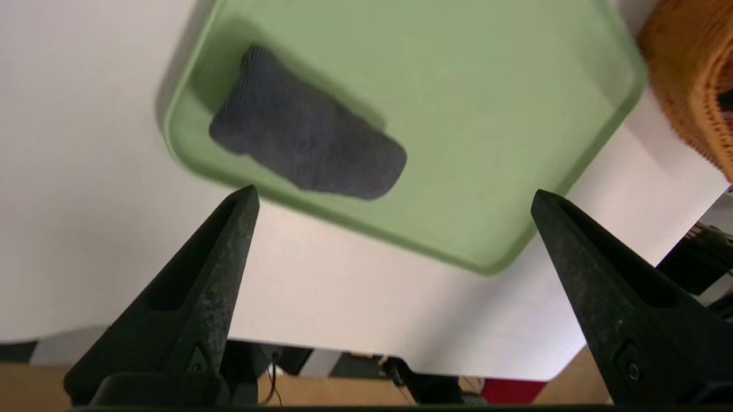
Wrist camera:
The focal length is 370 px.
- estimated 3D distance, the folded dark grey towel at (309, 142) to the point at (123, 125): 11.0 centimetres.
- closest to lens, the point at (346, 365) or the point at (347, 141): The point at (347, 141).
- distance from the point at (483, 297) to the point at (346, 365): 24.1 centimetres.
